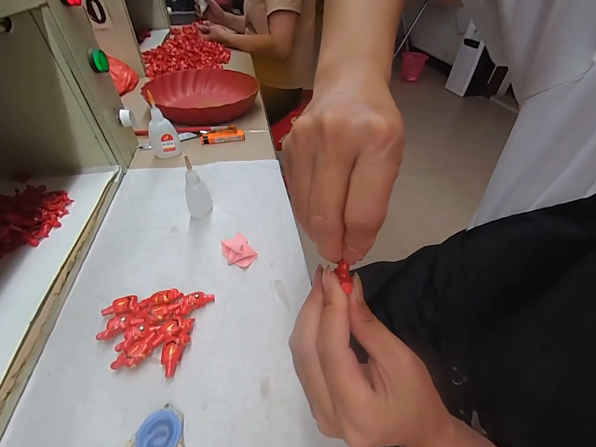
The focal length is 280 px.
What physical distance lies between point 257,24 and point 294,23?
161 mm

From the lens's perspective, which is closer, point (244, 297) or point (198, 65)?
point (244, 297)

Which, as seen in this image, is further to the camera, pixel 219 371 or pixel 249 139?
pixel 249 139

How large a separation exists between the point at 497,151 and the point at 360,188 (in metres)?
2.381

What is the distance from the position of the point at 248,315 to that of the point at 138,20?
1296mm

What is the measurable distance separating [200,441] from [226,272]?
0.151 meters

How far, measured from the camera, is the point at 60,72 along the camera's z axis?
0.330 meters

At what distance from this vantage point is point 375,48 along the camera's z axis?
17.4 cm

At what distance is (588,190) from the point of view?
0.163 metres

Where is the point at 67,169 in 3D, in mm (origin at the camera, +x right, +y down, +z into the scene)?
(-340, -80, 408)

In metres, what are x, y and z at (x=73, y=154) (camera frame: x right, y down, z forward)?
(-0.324, -0.100, 0.400)

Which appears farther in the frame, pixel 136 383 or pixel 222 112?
pixel 222 112

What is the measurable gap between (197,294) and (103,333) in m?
0.085

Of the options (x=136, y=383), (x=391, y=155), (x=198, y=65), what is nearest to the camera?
(x=391, y=155)

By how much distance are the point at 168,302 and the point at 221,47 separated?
0.945 metres

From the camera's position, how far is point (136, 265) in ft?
1.016

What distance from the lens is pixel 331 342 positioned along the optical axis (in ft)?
0.446

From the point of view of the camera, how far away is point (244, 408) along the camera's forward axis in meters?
0.221

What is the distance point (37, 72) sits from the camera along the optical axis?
1.069 ft

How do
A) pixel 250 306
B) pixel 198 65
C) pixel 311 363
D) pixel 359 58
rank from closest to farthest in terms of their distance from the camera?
pixel 311 363
pixel 359 58
pixel 250 306
pixel 198 65

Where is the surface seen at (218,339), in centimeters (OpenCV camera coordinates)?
(-7.4, 10.8, 25.8)

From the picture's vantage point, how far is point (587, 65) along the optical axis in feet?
0.542

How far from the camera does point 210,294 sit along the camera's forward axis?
290 millimetres
